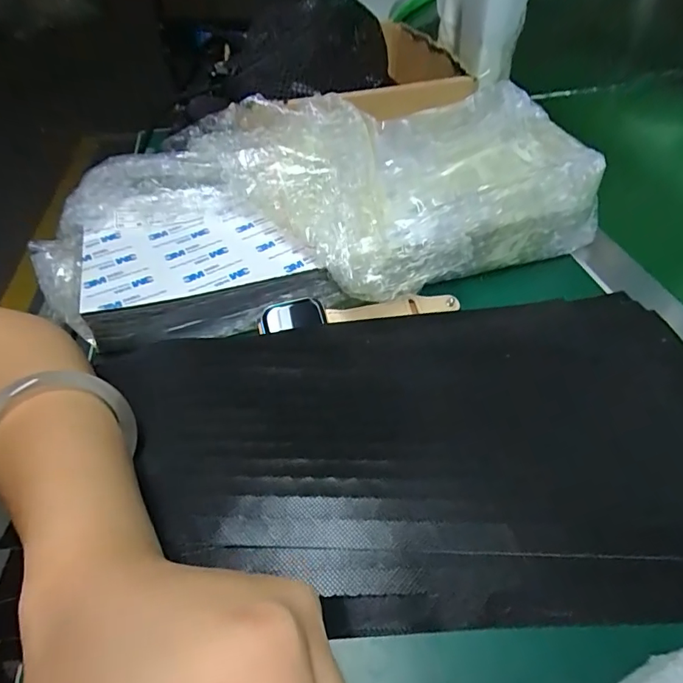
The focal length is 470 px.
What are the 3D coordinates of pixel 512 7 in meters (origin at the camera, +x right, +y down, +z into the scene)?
(0.156, -0.305, 0.430)

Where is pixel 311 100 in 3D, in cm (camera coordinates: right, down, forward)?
(-2.2, -17.8, 34.7)

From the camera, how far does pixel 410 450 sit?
1.111 ft

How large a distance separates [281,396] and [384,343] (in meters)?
0.079

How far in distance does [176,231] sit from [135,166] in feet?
0.213

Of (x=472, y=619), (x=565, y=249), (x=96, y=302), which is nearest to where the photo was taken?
(x=472, y=619)

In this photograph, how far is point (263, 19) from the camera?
12.07 inches

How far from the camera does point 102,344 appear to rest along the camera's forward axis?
28.5 cm

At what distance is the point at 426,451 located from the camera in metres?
0.338

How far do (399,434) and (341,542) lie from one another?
5.55 inches

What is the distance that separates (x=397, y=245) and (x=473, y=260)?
0.192ft

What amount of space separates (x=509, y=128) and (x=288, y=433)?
10.94 inches

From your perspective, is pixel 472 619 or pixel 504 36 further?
pixel 504 36

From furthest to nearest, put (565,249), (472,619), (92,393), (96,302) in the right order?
(565,249)
(96,302)
(92,393)
(472,619)

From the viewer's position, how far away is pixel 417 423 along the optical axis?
0.335 m

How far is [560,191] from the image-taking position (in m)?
0.304

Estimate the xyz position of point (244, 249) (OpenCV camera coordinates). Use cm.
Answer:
(-6.4, -6.0, 30.9)

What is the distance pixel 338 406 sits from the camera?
329mm

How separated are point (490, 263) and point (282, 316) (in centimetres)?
15.0

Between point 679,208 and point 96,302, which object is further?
point 679,208

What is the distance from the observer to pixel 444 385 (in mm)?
327

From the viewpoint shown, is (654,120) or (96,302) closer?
(96,302)

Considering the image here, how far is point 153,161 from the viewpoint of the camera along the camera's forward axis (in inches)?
13.16
